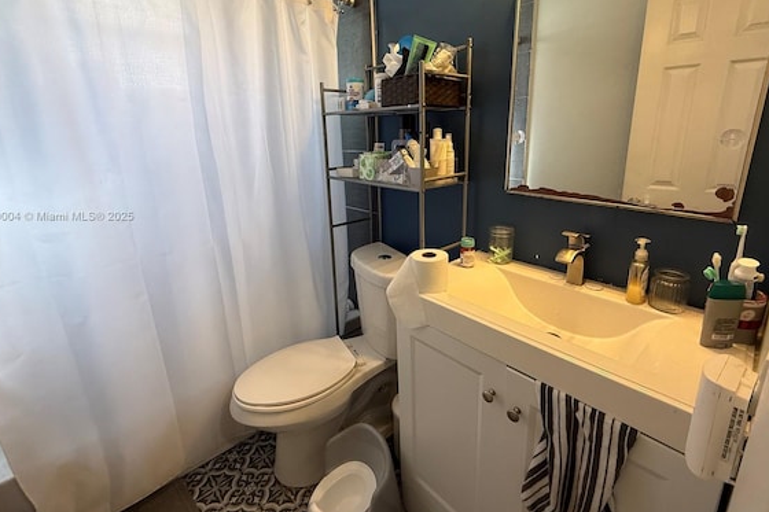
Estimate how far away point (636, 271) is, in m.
0.940
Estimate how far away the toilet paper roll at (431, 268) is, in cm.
100.2
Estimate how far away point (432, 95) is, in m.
1.236
